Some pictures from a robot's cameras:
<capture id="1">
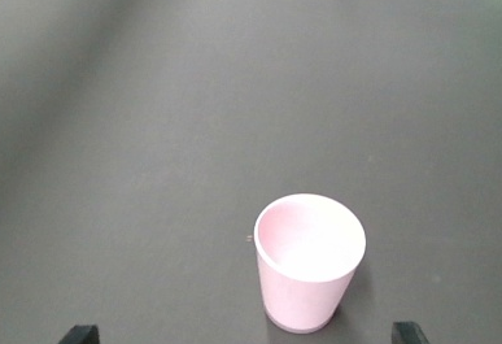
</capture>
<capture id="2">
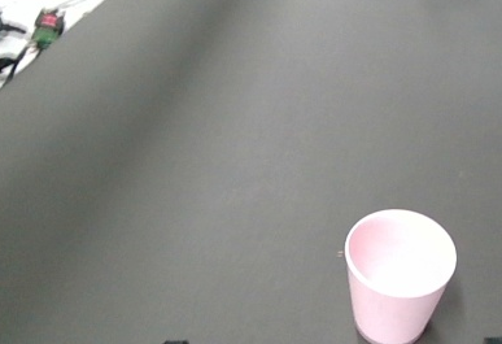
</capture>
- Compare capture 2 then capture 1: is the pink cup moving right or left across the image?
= left
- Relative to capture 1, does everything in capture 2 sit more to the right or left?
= right
